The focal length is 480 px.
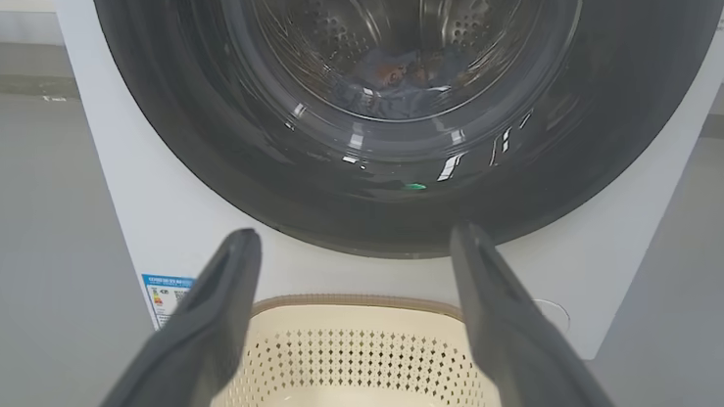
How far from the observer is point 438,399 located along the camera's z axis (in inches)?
22.57

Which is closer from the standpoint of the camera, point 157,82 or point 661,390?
point 157,82

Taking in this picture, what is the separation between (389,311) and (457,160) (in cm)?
19.7

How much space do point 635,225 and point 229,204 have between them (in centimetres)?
40.5

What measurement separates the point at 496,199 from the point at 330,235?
0.506 ft

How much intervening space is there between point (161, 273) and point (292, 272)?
15.5cm

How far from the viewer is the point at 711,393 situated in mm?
587

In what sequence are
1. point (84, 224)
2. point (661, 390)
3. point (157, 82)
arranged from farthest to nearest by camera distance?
point (84, 224), point (661, 390), point (157, 82)

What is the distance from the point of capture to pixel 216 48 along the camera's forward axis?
0.389m

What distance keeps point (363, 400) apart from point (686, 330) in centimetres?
45.2

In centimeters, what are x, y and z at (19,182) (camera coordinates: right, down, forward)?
(-63.0, -3.9, 87.6)

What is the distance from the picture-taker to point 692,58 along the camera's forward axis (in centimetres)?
32.8

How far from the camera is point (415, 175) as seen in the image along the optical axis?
1.435 feet

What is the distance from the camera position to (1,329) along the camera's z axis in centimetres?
65.7

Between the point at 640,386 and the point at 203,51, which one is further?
the point at 640,386

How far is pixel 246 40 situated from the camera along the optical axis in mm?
397

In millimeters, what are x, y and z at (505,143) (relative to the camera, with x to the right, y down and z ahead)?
(123, -52, 412)

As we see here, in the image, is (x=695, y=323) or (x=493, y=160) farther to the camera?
(x=695, y=323)

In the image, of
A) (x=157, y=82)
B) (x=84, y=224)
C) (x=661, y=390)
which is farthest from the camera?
(x=84, y=224)

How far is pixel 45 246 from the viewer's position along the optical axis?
770 mm

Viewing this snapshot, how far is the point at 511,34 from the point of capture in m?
0.384

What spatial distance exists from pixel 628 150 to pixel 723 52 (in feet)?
0.356

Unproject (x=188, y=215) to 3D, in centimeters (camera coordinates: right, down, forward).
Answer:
(-18.0, 1.2, 50.5)
